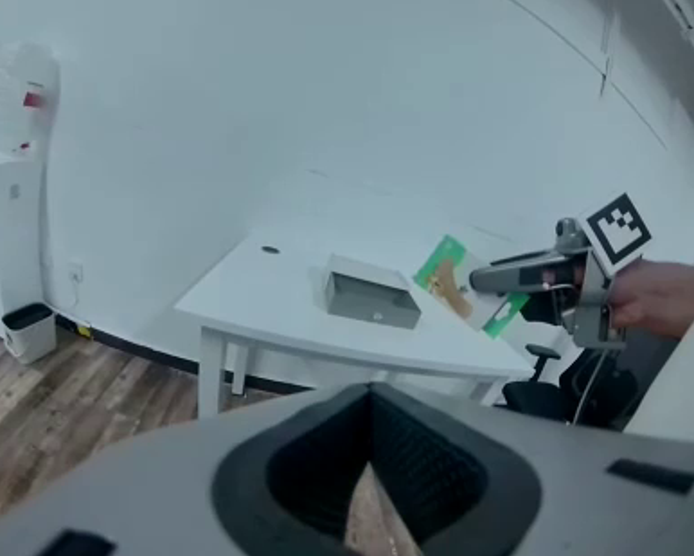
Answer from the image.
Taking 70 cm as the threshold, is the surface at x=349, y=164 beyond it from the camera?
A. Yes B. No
A. Yes
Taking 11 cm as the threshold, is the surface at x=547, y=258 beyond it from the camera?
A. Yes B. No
A. Yes
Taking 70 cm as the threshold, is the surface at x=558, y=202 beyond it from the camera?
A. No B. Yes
B. Yes
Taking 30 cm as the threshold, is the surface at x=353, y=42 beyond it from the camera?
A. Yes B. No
A. Yes
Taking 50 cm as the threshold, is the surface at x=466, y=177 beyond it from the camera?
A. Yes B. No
A. Yes
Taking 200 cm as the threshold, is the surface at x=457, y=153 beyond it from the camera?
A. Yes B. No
B. No
